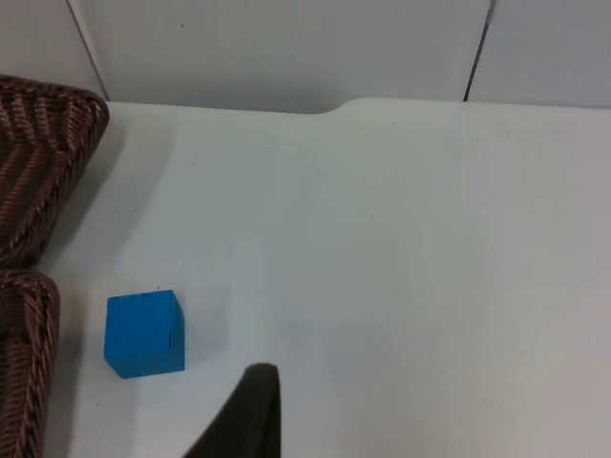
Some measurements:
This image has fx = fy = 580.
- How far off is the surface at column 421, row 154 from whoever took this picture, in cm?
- 59.0 cm
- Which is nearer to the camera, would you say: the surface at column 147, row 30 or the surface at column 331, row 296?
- the surface at column 331, row 296
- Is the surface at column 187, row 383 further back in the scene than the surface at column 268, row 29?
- nope
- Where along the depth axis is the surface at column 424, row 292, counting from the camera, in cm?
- 50.6 cm
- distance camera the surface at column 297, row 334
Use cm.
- 48.8 cm
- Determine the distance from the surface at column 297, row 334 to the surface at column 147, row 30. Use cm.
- 34.5 cm
